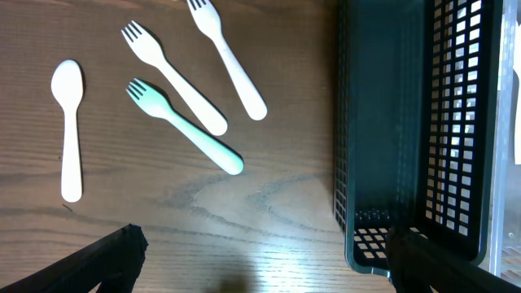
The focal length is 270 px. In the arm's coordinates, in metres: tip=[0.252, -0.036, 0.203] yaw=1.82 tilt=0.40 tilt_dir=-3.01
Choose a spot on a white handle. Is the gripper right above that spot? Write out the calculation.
White handle: at (203, 109)
Going straight down, the gripper lands at: (253, 164)
Offset right in the image ≈ -0.056 m
Offset up in the image ≈ 0.062 m
Image right, in the arm's axes = (cos(yaw), sin(yaw)) = (cos(1.82), sin(1.82)) = (-0.247, 0.969)
Image up, in the arm's axes = (-sin(yaw), cos(yaw)) = (-0.969, -0.247)
Move = offset right * image right + offset up * image up = -0.056 * (-0.247, 0.969) + 0.062 * (-0.969, -0.247) = (-0.046, -0.070) m
Target = tip + move = (0.252, -0.036) + (-0.046, -0.070) = (0.206, -0.106) m
Length of the move = sqrt((-0.046)^2 + (-0.070)^2) = 0.084 m
Lined up (within 0.02 m)? 0.084 >= 0.02, so no
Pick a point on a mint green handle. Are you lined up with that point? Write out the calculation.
Mint green handle: at (229, 161)
Going straight down, the gripper lands at: (253, 164)
Offset right in the image ≈ -0.027 m
Offset up in the image ≈ 0.003 m
Image right, in the arm's axes = (cos(yaw), sin(yaw)) = (cos(1.82), sin(1.82)) = (-0.247, 0.969)
Image up, in the arm's axes = (-sin(yaw), cos(yaw)) = (-0.969, -0.247)
Move = offset right * image right + offset up * image up = -0.027 * (-0.247, 0.969) + 0.003 * (-0.969, -0.247) = (0.004, -0.027) m
Target = tip + move = (0.252, -0.036) + (0.004, -0.027) = (0.256, -0.063) m
Length of the move = sqrt(0.004^2 + (-0.027)^2) = 0.027 m
Lined up (within 0.02 m)? 0.027 >= 0.02, so no
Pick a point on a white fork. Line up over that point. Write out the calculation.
White fork: at (143, 44)
Going straight down, the gripper lands at: (253, 164)
Offset right in the image ≈ -0.121 m
Offset up in the image ≈ 0.132 m
Image right, in the arm's axes = (cos(yaw), sin(yaw)) = (cos(1.82), sin(1.82)) = (-0.247, 0.969)
Image up, in the arm's axes = (-sin(yaw), cos(yaw)) = (-0.969, -0.247)
Move = offset right * image right + offset up * image up = -0.121 * (-0.247, 0.969) + 0.132 * (-0.969, -0.247) = (-0.098, -0.150) m
Target = tip + move = (0.252, -0.036) + (-0.098, -0.150) = (0.154, -0.186) m
Length of the move = sqrt((-0.098)^2 + (-0.150)^2) = 0.179 m
Lined up already (within 0.02 m)? 0.179 >= 0.02, so no
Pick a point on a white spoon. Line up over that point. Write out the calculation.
White spoon: at (66, 82)
Going straight down, the gripper lands at: (253, 164)
Offset right in the image ≈ -0.209 m
Offset up in the image ≈ 0.090 m
Image right, in the arm's axes = (cos(yaw), sin(yaw)) = (cos(1.82), sin(1.82)) = (-0.247, 0.969)
Image up, in the arm's axes = (-sin(yaw), cos(yaw)) = (-0.969, -0.247)
Move = offset right * image right + offset up * image up = -0.209 * (-0.247, 0.969) + 0.090 * (-0.969, -0.247) = (-0.036, -0.225) m
Target = tip + move = (0.252, -0.036) + (-0.036, -0.225) = (0.216, -0.261) m
Length of the move = sqrt((-0.036)^2 + (-0.225)^2) = 0.228 m
Lined up already (within 0.02 m)? 0.228 >= 0.02, so no
